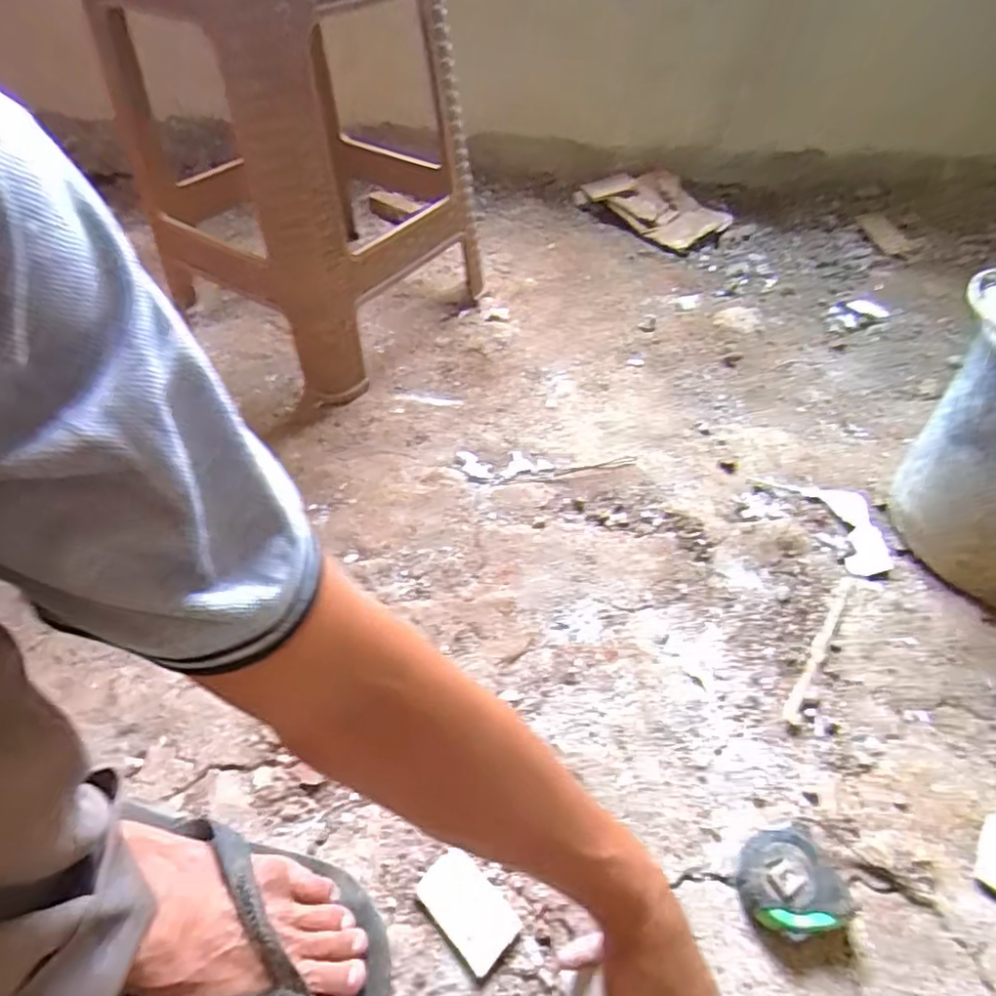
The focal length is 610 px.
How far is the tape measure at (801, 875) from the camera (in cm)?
47.0
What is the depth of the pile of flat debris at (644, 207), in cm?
127.5
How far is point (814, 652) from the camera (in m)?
0.626
